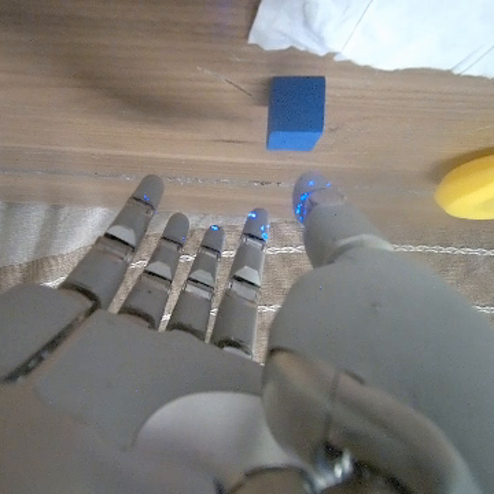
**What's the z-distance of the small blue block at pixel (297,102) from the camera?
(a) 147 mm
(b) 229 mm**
a

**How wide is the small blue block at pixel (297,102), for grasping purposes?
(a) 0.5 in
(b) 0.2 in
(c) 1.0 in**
c

